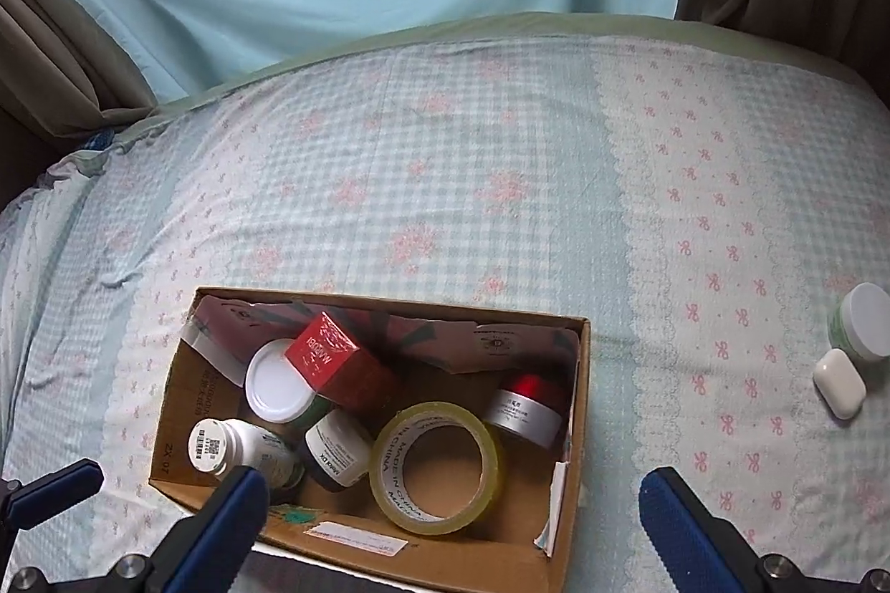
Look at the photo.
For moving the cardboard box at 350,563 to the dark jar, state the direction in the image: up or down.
Up

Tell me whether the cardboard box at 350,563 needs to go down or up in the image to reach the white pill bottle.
Up

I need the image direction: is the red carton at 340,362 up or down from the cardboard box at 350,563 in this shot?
Up

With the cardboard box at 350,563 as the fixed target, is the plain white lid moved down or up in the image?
Down

